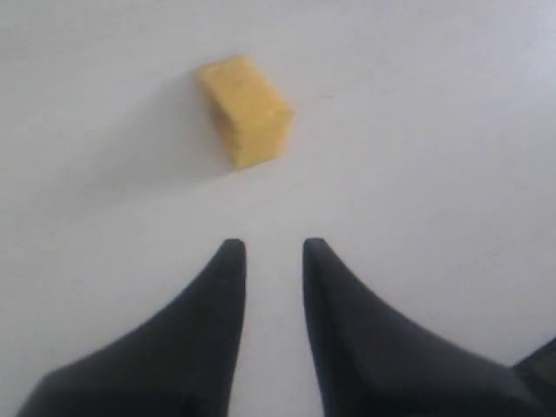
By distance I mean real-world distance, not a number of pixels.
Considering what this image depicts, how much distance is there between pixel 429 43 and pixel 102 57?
23.7 cm

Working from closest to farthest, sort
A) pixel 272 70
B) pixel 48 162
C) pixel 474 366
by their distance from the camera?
pixel 474 366 < pixel 48 162 < pixel 272 70

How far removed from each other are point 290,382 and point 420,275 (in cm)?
11.8

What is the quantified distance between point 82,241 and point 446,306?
0.249 metres

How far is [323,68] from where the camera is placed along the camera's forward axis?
0.307m

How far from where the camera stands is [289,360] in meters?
0.275

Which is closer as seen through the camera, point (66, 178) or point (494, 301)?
point (66, 178)

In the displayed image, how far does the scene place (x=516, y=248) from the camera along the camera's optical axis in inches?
13.08

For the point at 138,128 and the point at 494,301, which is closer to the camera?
the point at 138,128

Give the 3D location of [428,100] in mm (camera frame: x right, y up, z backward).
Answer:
(116, 68, -327)

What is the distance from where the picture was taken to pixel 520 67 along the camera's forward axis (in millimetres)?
354

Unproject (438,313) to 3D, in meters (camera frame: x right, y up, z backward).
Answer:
(0.116, -0.089, -0.309)

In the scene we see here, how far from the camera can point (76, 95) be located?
261 mm

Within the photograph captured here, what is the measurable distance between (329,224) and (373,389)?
234mm

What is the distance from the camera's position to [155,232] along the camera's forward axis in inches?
10.36

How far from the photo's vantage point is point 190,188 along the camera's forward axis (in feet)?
0.894

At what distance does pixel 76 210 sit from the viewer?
0.253 meters
